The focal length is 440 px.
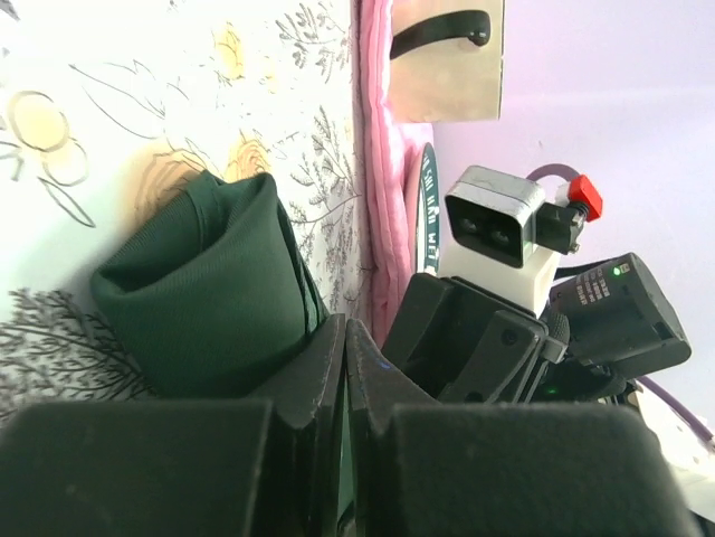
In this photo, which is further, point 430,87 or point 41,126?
point 430,87

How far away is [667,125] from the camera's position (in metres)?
0.538

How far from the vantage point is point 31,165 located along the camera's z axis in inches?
2.98

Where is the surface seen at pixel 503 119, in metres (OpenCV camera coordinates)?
(0.207, -0.205, 0.583)

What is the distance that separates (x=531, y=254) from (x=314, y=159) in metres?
0.116

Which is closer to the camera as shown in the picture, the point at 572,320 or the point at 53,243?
the point at 53,243

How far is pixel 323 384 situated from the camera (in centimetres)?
8.7

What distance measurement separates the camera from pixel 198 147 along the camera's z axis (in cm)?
12.1

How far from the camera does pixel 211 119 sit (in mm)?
126

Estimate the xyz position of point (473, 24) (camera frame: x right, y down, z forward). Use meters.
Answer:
(0.072, -0.144, 0.252)

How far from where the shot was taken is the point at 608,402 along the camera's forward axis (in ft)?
1.007

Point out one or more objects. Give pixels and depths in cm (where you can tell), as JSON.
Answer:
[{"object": "plate", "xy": [425, 214]}, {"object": "napkin", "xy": [202, 291], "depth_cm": 8.9}]

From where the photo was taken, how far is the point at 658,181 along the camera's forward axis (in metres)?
0.568

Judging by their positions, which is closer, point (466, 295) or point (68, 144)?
point (68, 144)

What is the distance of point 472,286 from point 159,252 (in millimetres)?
174

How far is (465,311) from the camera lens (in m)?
0.224

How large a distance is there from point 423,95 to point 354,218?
105 mm

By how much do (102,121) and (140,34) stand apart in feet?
0.083
